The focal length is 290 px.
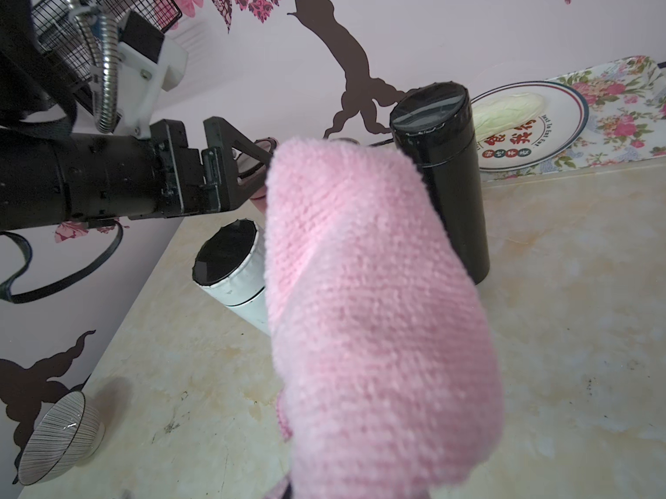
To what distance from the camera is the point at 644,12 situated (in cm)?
40.1

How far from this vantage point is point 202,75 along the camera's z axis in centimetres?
62.9

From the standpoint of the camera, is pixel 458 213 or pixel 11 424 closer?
pixel 458 213

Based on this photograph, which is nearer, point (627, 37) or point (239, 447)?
point (239, 447)

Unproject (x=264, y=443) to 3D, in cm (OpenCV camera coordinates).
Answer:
(-8.4, 22.5, 37.8)

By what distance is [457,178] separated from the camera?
0.794 ft

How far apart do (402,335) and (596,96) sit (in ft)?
1.95

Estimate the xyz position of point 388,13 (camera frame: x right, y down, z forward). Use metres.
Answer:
(0.094, -0.369, 0.479)

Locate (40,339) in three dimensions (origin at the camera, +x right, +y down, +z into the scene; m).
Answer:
(-0.569, 0.165, 0.618)

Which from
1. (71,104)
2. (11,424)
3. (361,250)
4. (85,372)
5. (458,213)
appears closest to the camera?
(361,250)

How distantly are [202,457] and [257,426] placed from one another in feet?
0.28

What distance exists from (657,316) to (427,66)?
1.561 feet

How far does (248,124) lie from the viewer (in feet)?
2.28

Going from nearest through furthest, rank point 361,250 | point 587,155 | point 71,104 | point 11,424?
point 361,250 → point 71,104 → point 587,155 → point 11,424

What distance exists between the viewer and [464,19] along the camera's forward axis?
18.14 inches

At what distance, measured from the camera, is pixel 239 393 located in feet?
1.43

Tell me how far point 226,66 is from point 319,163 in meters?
0.66

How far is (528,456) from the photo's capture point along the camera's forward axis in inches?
10.03

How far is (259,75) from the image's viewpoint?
23.75 inches

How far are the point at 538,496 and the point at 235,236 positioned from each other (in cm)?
32.4

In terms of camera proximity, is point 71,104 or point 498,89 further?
point 498,89

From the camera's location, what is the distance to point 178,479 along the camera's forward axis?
0.41 meters

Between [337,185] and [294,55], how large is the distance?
0.60 m
